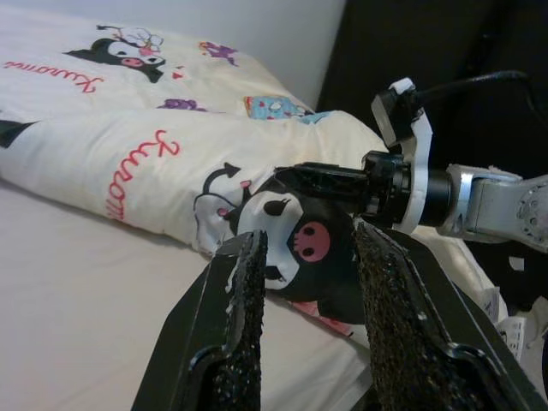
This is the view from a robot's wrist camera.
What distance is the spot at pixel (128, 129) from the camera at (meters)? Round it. 0.40 meters.
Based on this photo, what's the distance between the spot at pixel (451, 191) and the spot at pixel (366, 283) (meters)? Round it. 0.22 meters.
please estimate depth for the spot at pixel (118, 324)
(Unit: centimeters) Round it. 31 centimeters.
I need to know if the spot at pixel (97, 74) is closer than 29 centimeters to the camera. No.
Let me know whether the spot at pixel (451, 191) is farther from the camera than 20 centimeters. Yes.
